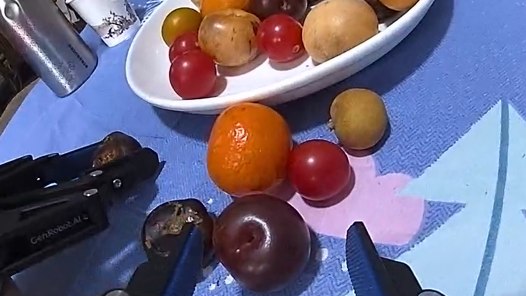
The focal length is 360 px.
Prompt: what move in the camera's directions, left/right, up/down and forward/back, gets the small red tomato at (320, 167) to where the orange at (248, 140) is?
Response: Left by 3.0 centimetres, up by 1.1 centimetres, forward by 0.2 centimetres.

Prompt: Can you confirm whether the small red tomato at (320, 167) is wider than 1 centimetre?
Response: Yes.

